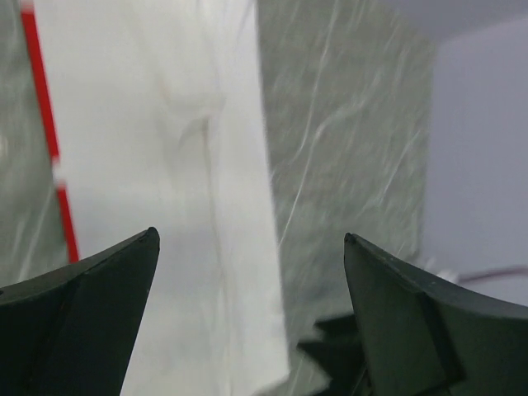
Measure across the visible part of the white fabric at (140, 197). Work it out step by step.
Actual span ≈ 25.1 cm
Edge pixels: (70, 204), (268, 186)
Span in pixels = sqrt((268 - 70)^2 + (204 - 186)^2) = 199 px
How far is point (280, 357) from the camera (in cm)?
49.6
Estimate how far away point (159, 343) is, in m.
0.37
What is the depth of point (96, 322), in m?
0.10
